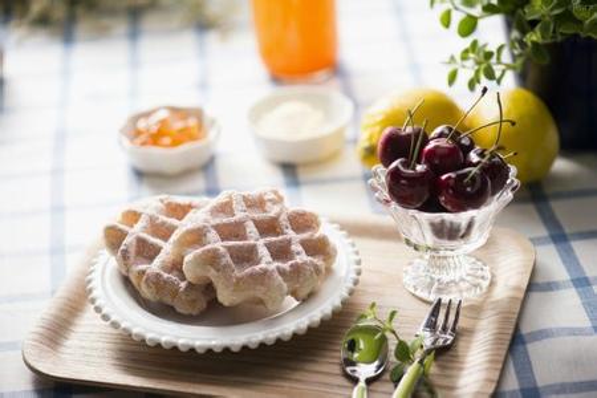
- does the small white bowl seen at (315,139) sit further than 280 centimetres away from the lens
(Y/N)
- N
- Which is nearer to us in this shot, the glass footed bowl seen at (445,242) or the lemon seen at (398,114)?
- the glass footed bowl
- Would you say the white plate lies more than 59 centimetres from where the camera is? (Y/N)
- Y
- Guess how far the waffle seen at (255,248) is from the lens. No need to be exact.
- 105 centimetres
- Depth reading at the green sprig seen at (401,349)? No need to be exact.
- 100 centimetres
